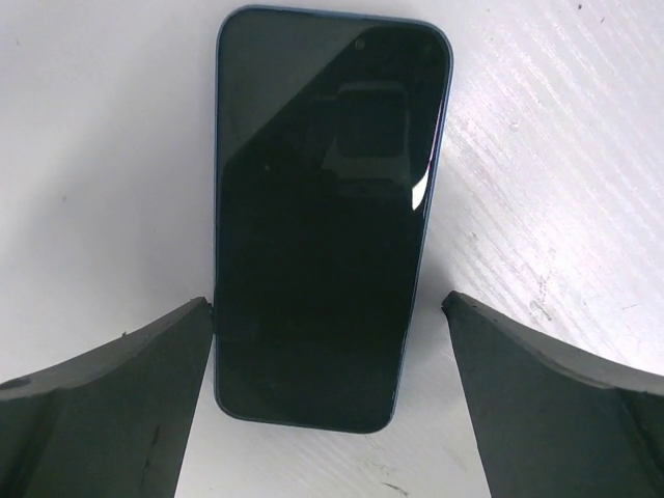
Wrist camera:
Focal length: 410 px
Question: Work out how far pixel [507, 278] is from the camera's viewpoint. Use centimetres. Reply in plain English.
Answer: I'd estimate 14.8 cm.

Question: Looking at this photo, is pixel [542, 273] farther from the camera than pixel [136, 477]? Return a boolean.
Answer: true

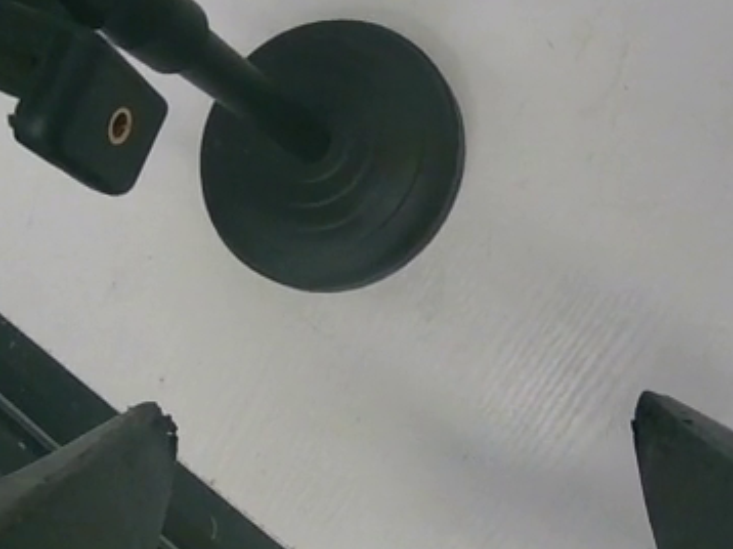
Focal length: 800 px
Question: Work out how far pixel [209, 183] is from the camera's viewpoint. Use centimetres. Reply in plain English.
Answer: I'd estimate 33.6 cm.

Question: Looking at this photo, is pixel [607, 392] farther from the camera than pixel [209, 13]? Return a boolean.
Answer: false

